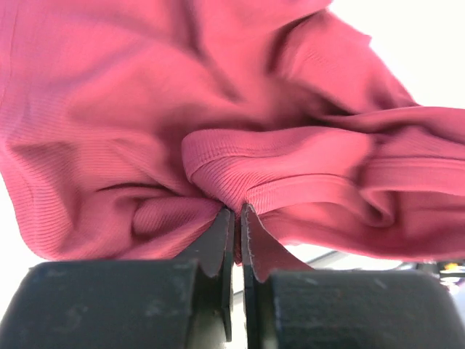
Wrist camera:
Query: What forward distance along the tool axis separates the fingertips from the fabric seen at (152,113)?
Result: Around 1.5 in.
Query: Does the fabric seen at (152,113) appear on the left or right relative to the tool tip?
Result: Left.
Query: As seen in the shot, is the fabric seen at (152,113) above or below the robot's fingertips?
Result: Above.
